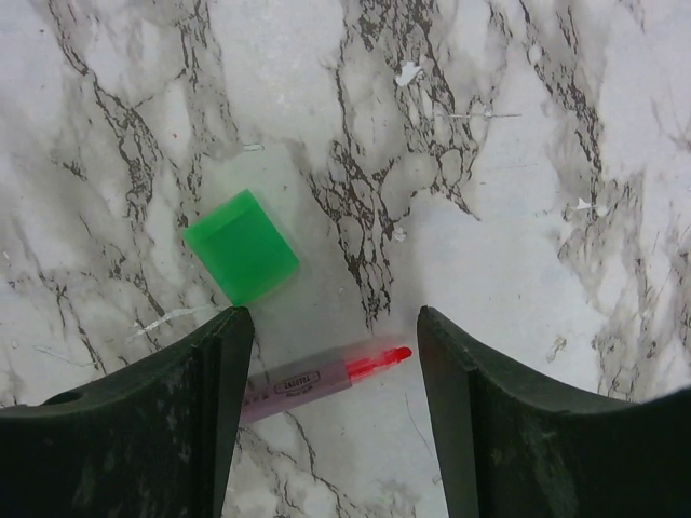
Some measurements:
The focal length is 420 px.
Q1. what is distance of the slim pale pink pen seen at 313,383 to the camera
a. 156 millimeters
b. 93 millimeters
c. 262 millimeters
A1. a

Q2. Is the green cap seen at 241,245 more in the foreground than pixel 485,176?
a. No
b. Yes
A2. b

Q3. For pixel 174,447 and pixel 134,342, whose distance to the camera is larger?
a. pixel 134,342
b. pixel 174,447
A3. a

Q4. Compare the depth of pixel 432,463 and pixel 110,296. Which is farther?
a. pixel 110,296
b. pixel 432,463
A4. b

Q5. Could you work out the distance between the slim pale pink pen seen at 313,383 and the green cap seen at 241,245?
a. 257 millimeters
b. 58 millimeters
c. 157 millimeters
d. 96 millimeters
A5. b

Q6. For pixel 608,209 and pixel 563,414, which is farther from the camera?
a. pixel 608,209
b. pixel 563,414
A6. a

